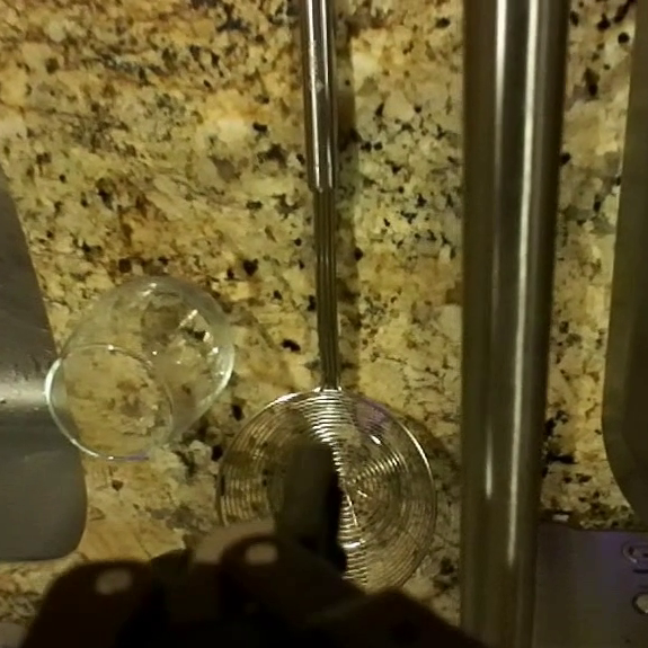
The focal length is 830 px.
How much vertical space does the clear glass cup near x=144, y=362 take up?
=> 1.7 inches.
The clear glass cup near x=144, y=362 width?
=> 3.5 inches.
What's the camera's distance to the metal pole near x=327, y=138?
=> 17.2 inches.
